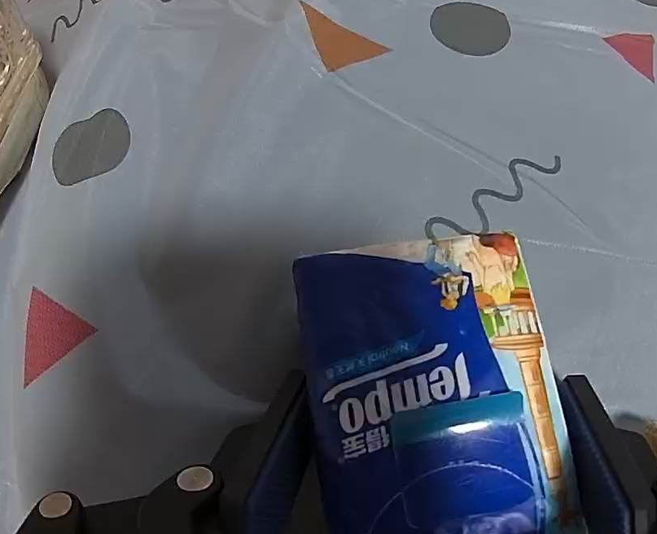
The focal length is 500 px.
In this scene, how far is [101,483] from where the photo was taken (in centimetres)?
11.4

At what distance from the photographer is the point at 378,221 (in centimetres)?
13.9

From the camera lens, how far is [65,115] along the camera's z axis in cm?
16.2

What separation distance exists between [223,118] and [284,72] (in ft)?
0.089

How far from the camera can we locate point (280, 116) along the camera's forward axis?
0.155 meters

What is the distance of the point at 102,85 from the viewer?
6.55 inches

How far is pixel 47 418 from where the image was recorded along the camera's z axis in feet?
0.398

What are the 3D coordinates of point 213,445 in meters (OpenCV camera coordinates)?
(-0.030, 0.044, 0.118)

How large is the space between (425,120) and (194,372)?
102 millimetres

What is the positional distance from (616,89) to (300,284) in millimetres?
138

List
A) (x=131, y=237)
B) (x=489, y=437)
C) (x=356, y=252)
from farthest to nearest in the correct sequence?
(x=131, y=237) → (x=356, y=252) → (x=489, y=437)

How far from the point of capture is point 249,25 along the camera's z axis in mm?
173

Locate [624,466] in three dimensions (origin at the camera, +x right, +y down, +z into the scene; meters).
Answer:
(0.050, 0.036, 0.072)

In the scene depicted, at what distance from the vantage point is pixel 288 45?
0.167 metres

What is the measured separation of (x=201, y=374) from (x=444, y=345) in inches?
2.57

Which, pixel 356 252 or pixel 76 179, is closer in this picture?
pixel 356 252

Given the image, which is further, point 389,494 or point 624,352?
point 624,352

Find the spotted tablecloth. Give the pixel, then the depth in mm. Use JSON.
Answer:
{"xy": [448, 87], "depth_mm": 156}

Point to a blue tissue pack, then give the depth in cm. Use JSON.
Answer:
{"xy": [432, 413], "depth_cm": 8.8}
